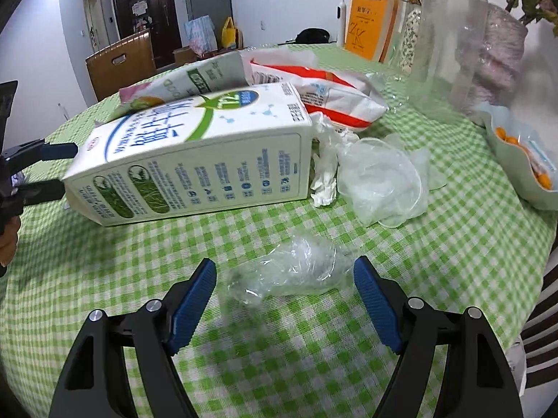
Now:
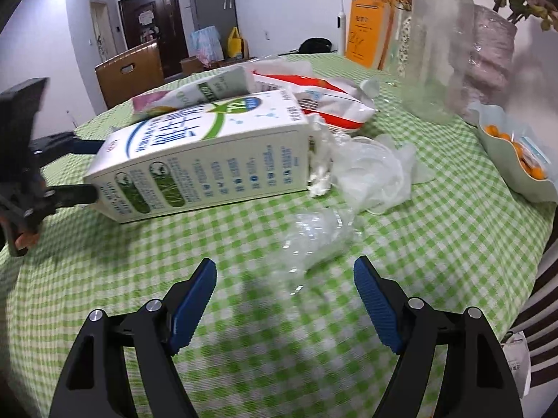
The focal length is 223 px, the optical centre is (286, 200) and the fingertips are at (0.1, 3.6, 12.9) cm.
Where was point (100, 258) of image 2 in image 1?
[87, 260]
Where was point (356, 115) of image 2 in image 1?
[365, 113]
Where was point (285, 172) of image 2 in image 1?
[282, 180]
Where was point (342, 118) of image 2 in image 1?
[349, 115]
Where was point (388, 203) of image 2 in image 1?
[404, 216]
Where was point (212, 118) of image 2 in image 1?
[199, 115]
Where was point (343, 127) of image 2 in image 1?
[350, 126]
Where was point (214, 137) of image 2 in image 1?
[200, 138]
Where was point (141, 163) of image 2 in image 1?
[119, 166]
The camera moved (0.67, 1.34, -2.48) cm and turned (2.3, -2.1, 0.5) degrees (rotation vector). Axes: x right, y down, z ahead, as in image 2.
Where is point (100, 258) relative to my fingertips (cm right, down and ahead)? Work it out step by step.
Match in image 1: (87, 260)
Lens distortion: too large to triangulate
Depth ≈ 15.8 cm
Right of the camera ≈ -18.4 cm
Down from the camera ≈ 5.8 cm
Offset = (right, down, depth) − fingertips = (-18.4, 5.8, 15.8) − (0.1, 3.6, 12.9) = (-18.5, 2.2, 2.9) cm
Would the fingertips close on that exact spot? no
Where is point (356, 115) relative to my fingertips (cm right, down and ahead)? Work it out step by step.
Match in image 1: (365, 113)
Lens distortion: too large to triangulate
Depth ≈ 21.6 cm
Right of the camera ≈ 7.4 cm
Down from the camera ≈ -9.0 cm
Offset = (right, down, depth) − fingertips = (7.4, -9.0, 21.6) − (0.1, 3.6, 12.9) = (7.3, -12.6, 8.7) cm
Would the fingertips close on that exact spot? no
